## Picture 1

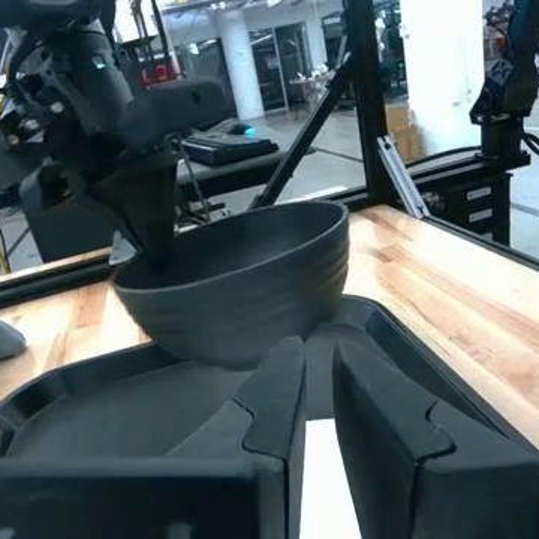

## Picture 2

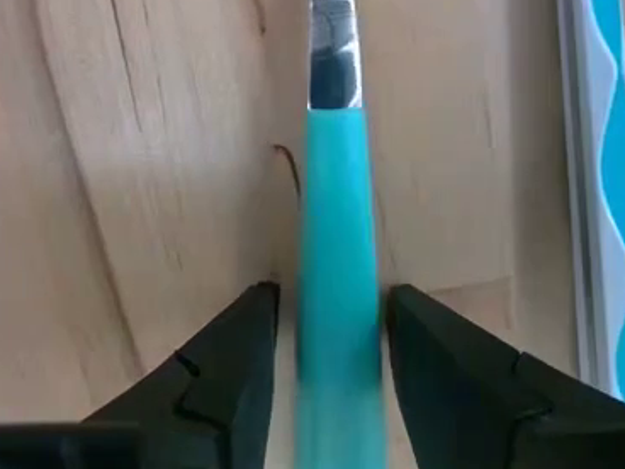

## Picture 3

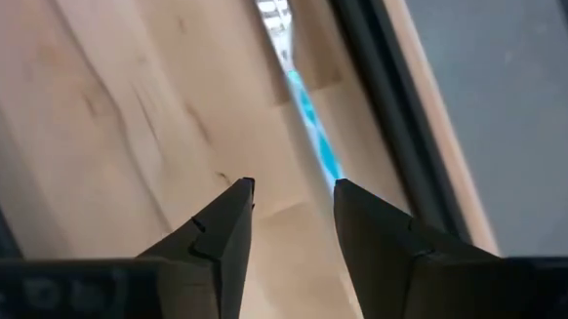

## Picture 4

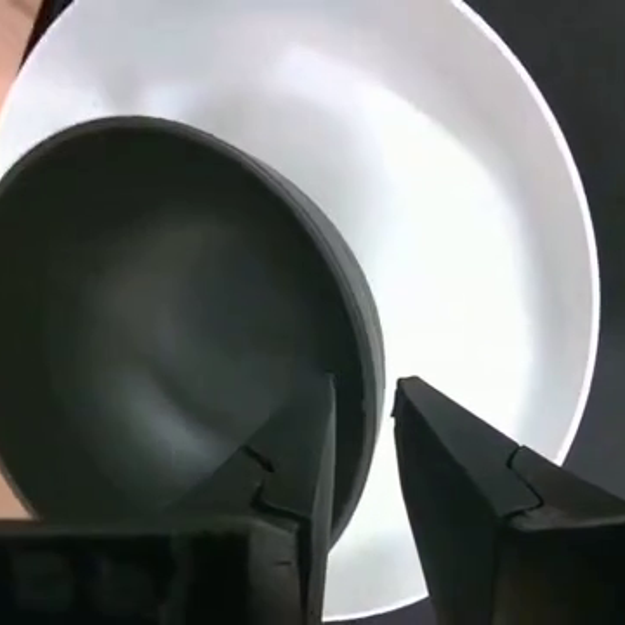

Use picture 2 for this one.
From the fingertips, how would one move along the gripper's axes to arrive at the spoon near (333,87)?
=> left by 0.003 m / up by 0.044 m / back by 0.001 m
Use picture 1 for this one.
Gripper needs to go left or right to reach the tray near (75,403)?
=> left
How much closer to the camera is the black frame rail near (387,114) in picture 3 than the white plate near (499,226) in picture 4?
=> 0.029 m
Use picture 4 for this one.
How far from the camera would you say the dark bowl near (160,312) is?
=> 0.212 m
